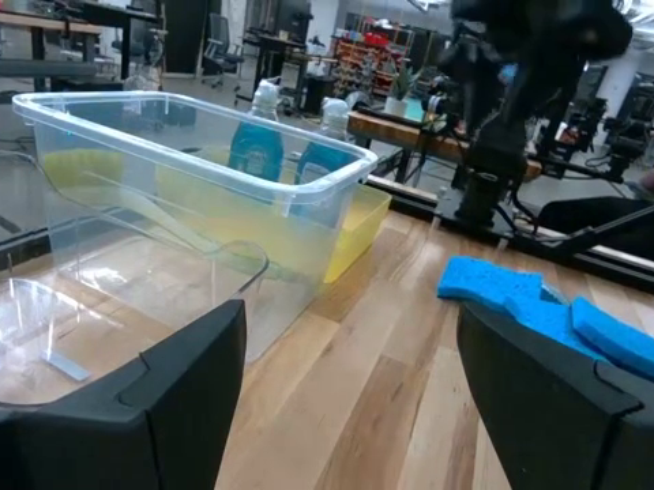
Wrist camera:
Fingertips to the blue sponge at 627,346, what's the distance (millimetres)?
around 350mm
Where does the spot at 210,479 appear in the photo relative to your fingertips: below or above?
below
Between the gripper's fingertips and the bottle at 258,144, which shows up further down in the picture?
the gripper's fingertips
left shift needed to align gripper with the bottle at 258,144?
yes
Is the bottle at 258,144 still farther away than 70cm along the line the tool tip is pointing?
no
